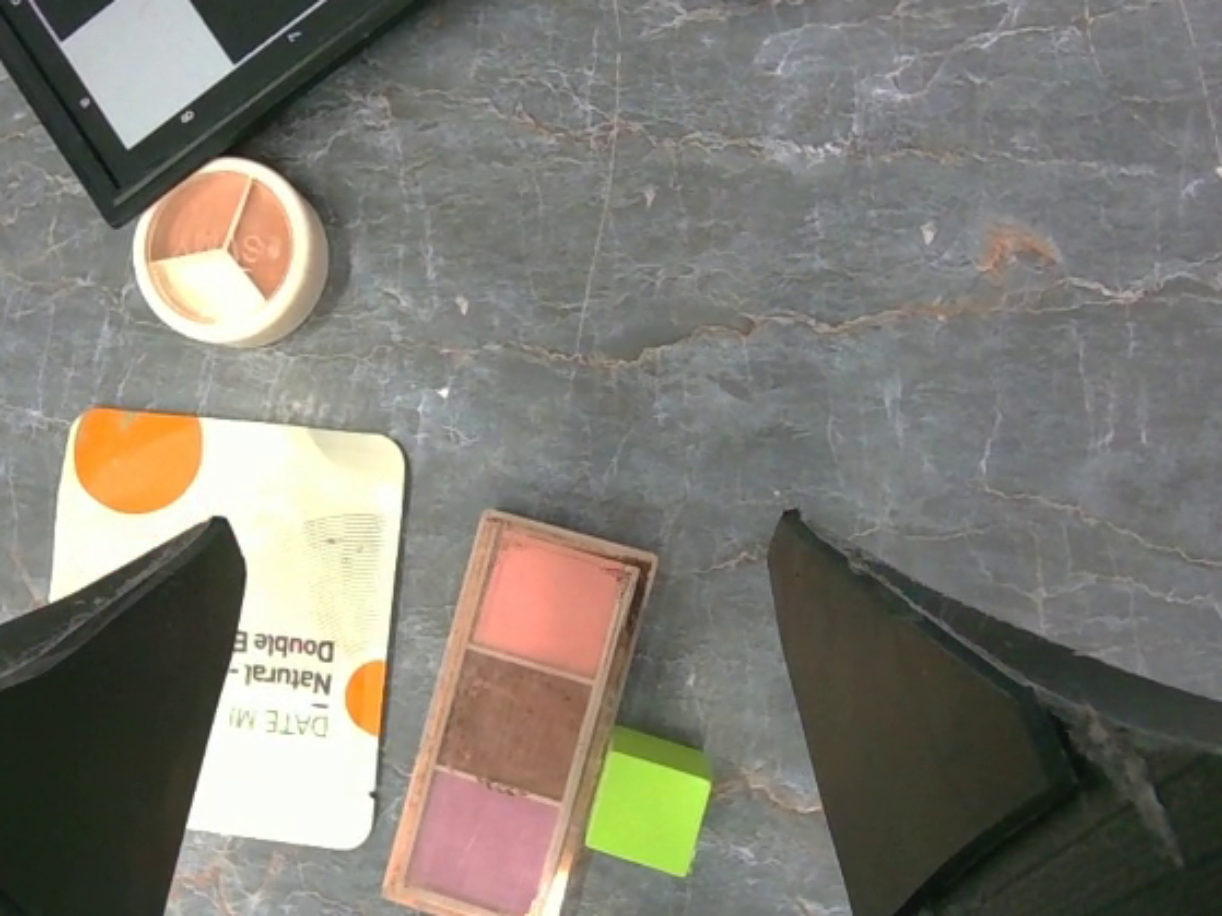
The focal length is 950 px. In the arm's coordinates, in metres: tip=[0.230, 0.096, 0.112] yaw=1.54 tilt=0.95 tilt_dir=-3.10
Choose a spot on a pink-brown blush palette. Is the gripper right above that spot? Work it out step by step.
Pink-brown blush palette: at (554, 593)
Going straight down, the gripper lands at: (550, 521)
Error right in the image: about 0.001 m
Error up in the image: about -0.018 m
Image right, in the arm's axes = (cos(yaw), sin(yaw)) = (cos(1.54), sin(1.54)) = (0.031, 1.000)
Image up, in the arm's axes = (-sin(yaw), cos(yaw)) = (-1.000, 0.031)
Move = error right * image right + error up * image up = 0.001 * (0.031, 1.000) + (-0.018) * (-1.000, 0.031) = (0.018, 0.000) m
Target = tip + move = (0.230, 0.096) + (0.018, 0.000) = (0.248, 0.096) m
Length of the move = sqrt(0.018^2 + 0.000^2) = 0.018 m
Lined up (within 0.02 m)? 0.018 < 0.02, so yes
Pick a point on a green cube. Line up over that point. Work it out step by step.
Green cube: at (656, 774)
Going straight down, the gripper lands at: (550, 521)
Error right in the image: about 0.026 m
Error up in the image: about -0.059 m
Image right, in the arm's axes = (cos(yaw), sin(yaw)) = (cos(1.54), sin(1.54)) = (0.031, 1.000)
Image up, in the arm's axes = (-sin(yaw), cos(yaw)) = (-1.000, 0.031)
Move = error right * image right + error up * image up = 0.026 * (0.031, 1.000) + (-0.059) * (-1.000, 0.031) = (0.060, 0.024) m
Target = tip + move = (0.230, 0.096) + (0.060, 0.024) = (0.290, 0.120) m
Length of the move = sqrt(0.060^2 + 0.024^2) = 0.065 m
Lined up already (within 0.02 m)? 0.065 >= 0.02, so no
